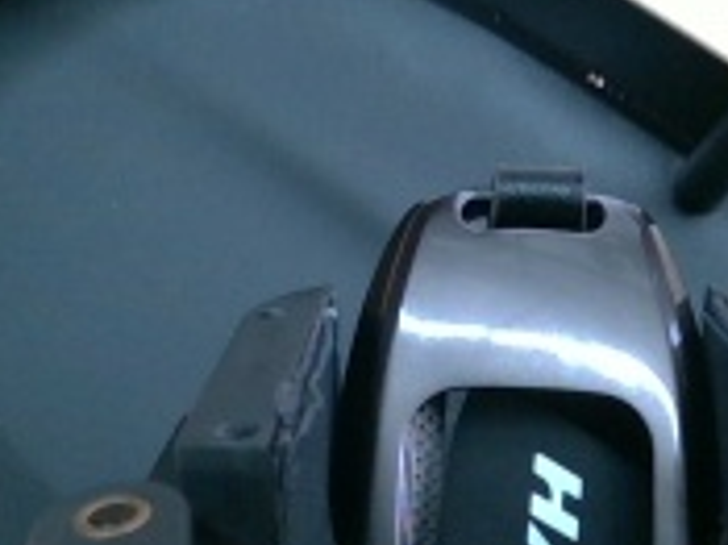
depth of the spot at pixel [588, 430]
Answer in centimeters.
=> It's 8.4 centimeters away.
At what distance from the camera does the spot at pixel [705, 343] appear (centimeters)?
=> The depth is 9.1 centimeters.
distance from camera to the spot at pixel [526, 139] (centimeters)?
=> About 19.1 centimeters from the camera.
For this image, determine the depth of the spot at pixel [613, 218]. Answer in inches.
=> It's roughly 3.9 inches from the lens.
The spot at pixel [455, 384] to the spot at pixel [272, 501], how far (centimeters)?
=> About 2.3 centimeters.
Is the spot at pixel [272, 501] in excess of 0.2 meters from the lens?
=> No
